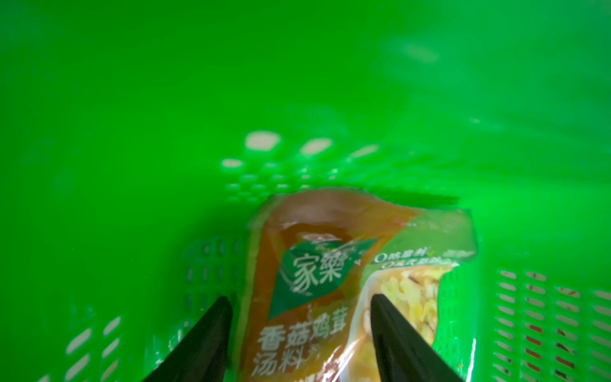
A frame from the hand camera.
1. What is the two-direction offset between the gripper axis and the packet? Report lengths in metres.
Shift it 0.015 meters to the right and 0.033 meters up.
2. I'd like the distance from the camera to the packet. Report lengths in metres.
It's roughly 0.081 meters from the lens.
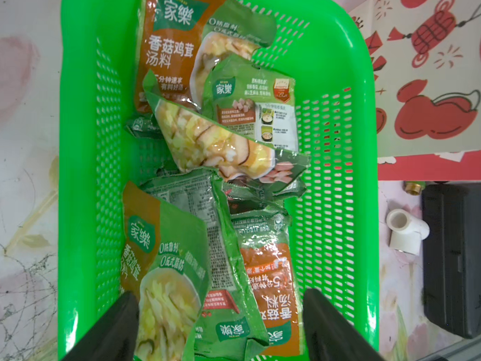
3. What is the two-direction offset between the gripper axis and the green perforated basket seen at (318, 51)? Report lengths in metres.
Shift it 0.103 meters to the right and 0.083 meters up.
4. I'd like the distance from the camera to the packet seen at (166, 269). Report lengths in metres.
It's roughly 0.157 meters from the lens.
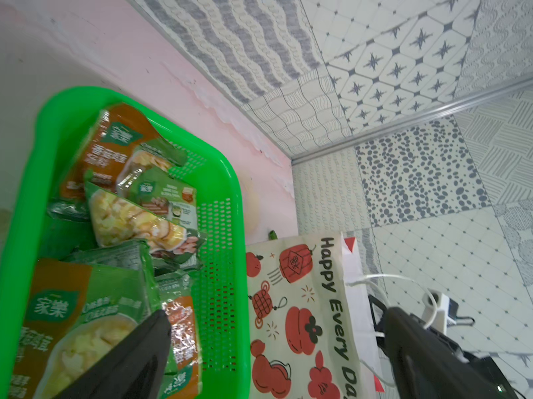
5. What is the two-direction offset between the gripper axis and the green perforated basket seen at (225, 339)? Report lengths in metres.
Shift it 0.078 meters to the left and 0.244 meters down.
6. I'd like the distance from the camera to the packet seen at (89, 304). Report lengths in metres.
It's roughly 0.195 meters from the lens.
